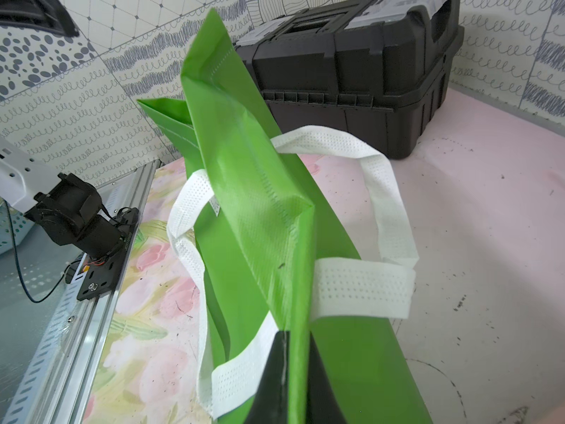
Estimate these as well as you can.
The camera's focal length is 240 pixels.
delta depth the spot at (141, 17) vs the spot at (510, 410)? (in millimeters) about 341 millimetres
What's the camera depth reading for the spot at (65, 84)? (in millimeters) about 569 millimetres
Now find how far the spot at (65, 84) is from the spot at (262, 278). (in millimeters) about 753 millimetres
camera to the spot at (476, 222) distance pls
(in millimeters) about 279 millimetres
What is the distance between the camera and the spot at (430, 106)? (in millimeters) about 376 millimetres
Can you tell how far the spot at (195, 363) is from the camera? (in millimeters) about 294 millimetres
